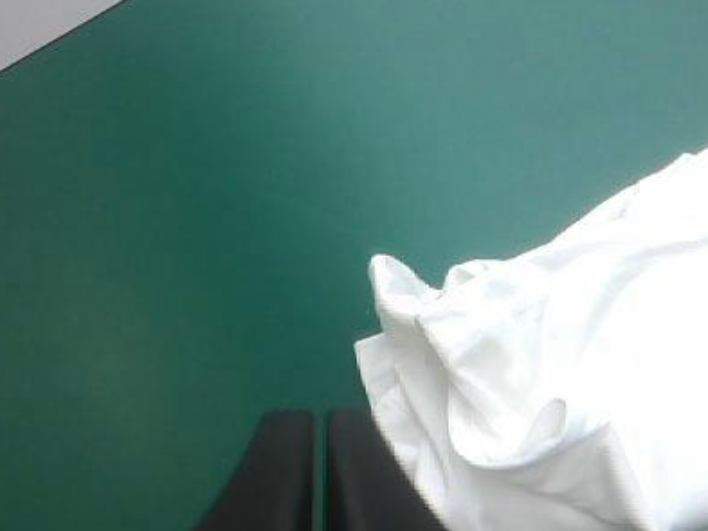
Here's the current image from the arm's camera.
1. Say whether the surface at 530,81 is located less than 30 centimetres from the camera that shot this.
No.
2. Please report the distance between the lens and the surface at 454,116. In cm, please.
51.5 centimetres.
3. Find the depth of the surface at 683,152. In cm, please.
46.8 centimetres.
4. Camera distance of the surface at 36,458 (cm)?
51.1 centimetres.
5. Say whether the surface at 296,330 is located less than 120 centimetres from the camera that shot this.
Yes.
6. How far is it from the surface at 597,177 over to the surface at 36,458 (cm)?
35.0 centimetres.
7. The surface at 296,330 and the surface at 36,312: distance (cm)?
17.3 centimetres.
